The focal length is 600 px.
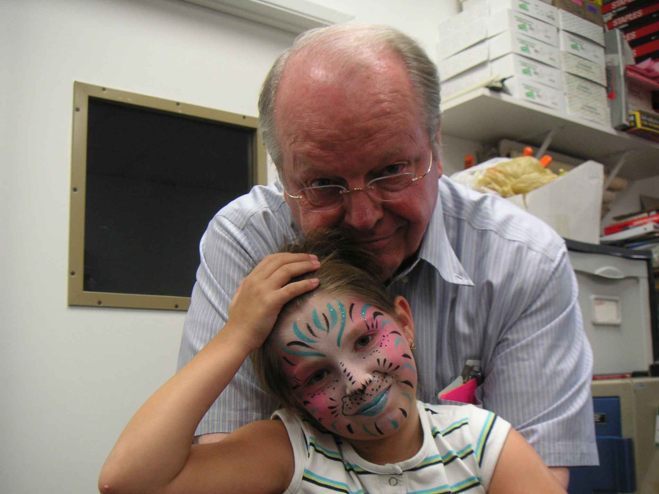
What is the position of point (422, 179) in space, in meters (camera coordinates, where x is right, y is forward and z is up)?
(0.17, 1.12, 0.12)

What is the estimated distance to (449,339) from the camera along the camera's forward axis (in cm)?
125

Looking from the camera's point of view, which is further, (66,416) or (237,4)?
(237,4)

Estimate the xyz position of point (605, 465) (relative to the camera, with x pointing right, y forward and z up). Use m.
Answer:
(0.92, 2.01, -0.73)

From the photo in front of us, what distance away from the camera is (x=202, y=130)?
2248 mm

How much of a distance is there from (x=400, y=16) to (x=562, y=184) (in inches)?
44.1

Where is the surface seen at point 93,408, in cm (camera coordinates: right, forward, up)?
(-74, 189, -51)

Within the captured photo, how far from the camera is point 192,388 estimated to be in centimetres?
91

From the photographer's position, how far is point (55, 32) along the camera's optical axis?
1.96 meters

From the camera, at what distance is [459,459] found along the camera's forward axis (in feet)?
3.31

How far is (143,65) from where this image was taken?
2.11 meters

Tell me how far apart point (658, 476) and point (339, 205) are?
174 centimetres

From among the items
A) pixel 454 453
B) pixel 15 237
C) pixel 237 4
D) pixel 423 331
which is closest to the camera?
pixel 454 453

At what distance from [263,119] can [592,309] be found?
1566mm

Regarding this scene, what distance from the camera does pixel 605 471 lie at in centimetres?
200

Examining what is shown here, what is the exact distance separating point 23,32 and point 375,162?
144 centimetres

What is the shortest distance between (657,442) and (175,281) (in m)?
1.77

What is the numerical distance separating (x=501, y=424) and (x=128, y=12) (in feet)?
6.01

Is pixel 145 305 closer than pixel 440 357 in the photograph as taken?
No

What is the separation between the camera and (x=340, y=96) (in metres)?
1.07

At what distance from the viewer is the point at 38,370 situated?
1.81 metres

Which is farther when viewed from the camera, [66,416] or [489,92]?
[489,92]

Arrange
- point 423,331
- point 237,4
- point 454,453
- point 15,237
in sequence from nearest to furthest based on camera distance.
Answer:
1. point 454,453
2. point 423,331
3. point 15,237
4. point 237,4
